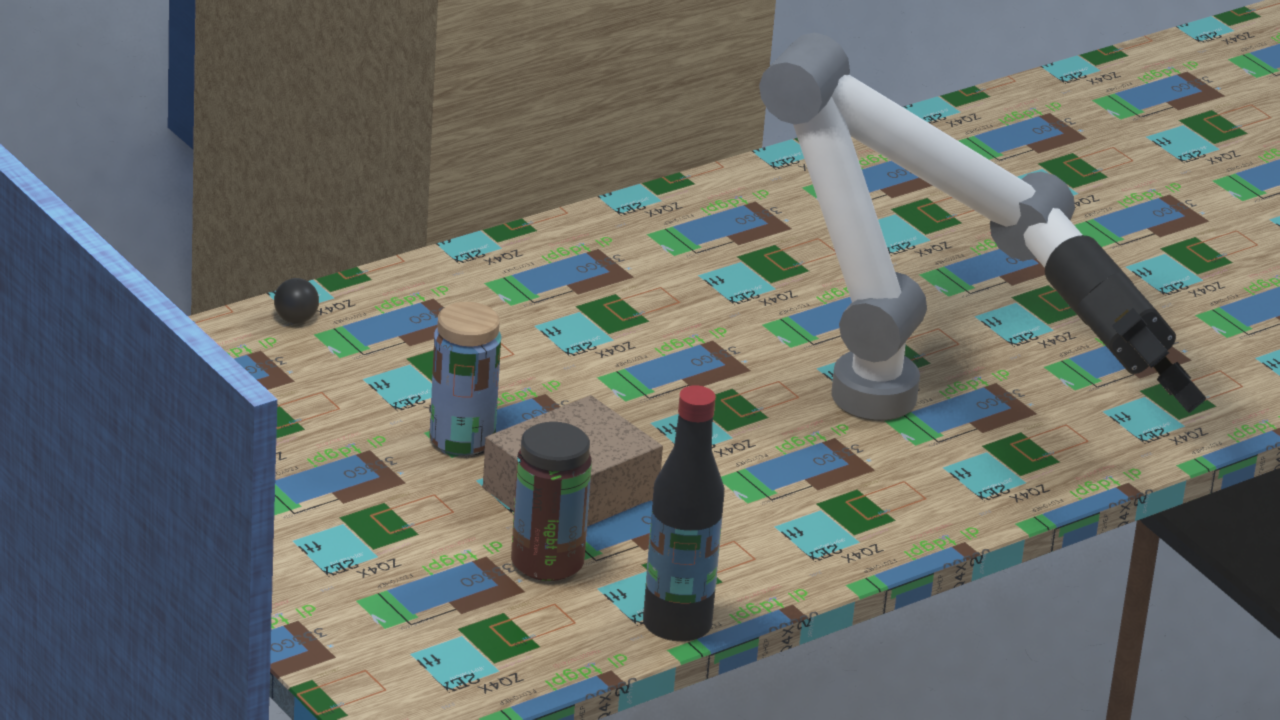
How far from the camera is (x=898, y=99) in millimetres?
6474

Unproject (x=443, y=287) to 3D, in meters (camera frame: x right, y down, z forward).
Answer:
(-0.189, -0.070, 4.148)

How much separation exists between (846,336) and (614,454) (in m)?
0.28

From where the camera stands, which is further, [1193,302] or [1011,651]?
[1011,651]

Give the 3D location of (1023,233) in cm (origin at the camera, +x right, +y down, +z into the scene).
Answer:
(35.8, -11.8, 403.0)

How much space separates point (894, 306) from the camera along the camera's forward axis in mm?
3950

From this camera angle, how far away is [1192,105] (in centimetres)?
455.9

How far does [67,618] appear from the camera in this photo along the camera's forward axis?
3.61m

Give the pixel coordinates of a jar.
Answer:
(551, 501)

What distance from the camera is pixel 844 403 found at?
4001 mm

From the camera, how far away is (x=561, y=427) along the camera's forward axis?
3717 millimetres

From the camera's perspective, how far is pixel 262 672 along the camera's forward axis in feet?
11.01

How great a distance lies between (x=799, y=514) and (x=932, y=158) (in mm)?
359

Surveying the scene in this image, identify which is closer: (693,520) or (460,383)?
(693,520)

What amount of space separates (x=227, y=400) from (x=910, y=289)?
92.3 centimetres

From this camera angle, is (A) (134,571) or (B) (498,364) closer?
(A) (134,571)

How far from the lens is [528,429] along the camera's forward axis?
3.71m

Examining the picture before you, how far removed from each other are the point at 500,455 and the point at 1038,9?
10.129 feet
